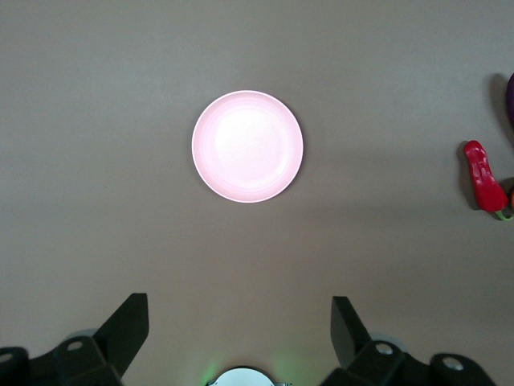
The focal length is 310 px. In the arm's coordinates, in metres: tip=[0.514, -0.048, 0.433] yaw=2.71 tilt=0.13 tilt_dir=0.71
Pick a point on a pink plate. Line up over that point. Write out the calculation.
Pink plate: pixel (246, 136)
Going straight down, the gripper lands at: (266, 183)
Error right in the picture ≈ -0.033 m
Error up in the picture ≈ 0.087 m
Picture right, in the arm's axes = (cos(yaw), sin(yaw)) = (cos(2.71), sin(2.71)) = (-0.908, 0.418)
Picture up, in the arm's axes = (-sin(yaw), cos(yaw)) = (-0.418, -0.908)
Move = error right * picture right + error up * picture up = -0.033 * (-0.908, 0.418) + 0.087 * (-0.418, -0.908) = (-0.006, -0.093) m
Goal = tip + move = (0.514, -0.048) + (-0.006, -0.093) = (0.508, -0.141) m
Distance to move = sqrt((-0.006)^2 + (-0.093)^2) = 0.093 m
Lined up already (within 0.02 m)? 0.093 >= 0.02, so no
